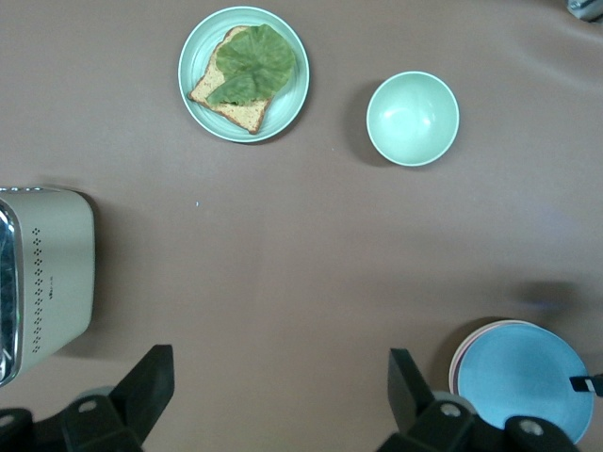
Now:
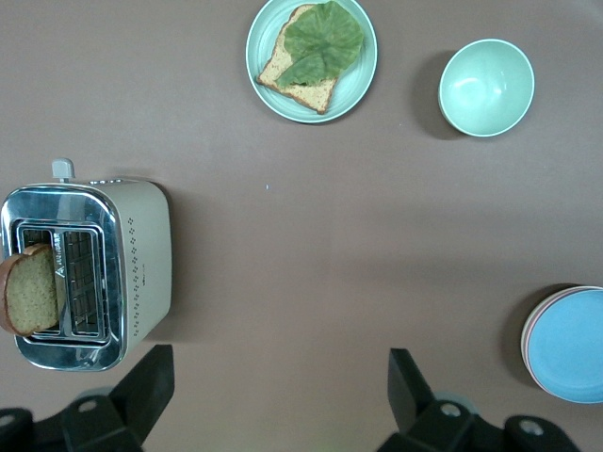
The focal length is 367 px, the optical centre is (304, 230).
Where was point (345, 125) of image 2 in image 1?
[277, 146]
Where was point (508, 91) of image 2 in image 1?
[436, 123]
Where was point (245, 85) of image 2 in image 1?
[179, 100]
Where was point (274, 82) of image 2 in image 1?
[205, 99]
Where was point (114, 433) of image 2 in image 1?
on the gripper
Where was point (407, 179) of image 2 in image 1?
[338, 203]
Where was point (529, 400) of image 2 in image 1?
hidden
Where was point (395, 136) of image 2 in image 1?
[327, 160]
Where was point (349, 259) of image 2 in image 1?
[277, 281]
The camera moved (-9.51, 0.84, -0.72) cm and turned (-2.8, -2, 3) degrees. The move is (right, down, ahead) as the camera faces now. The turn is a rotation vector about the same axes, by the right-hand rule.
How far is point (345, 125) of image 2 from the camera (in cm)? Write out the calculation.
Match in image 1: (277, 146)
Lens distortion: small
Corrected for the turn = (277, 146) rotated by (2.8, 2, -3) degrees = (285, 128)
Parallax in x = 285 - 345 = -60 px
Pixels from centre = 285 - 304 = -19 px
Depth = (focal length * move right - pixels from centre * move ahead) / parallax = (367 * (-9.51) - (-19) * (-0.72)) / (-60) = (-3490.17 - 13.68) / (-60) = -3503.85 / (-60) = 58.4 cm
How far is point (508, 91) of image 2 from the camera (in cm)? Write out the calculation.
Match in image 1: (436, 123)
Lens distortion: small
Corrected for the turn = (436, 123) rotated by (2.8, 2, -3) degrees = (446, 94)
Parallax in x = 446 - 508 = -62 px
Pixels from centre = 446 - 304 = 142 px
Depth = (focal length * move right - pixels from centre * move ahead) / parallax = (367 * (-9.51) - 142 * (-0.72)) / (-62) = (-3490.17 - (-102.24)) / (-62) = -3387.93 / (-62) = 54.6 cm
